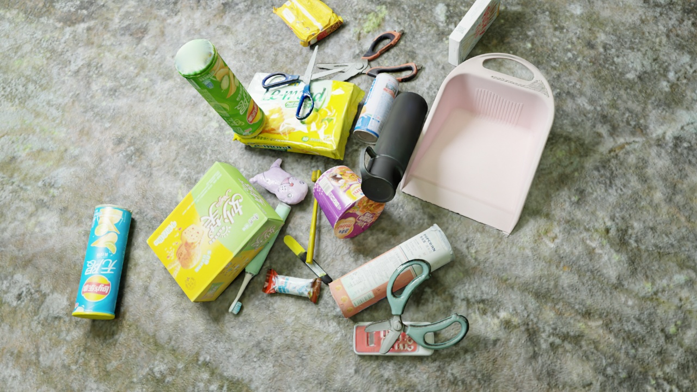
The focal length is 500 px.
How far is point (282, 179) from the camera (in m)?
0.951
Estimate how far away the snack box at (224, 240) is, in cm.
91.2
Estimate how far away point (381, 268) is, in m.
0.824
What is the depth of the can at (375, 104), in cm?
98.6
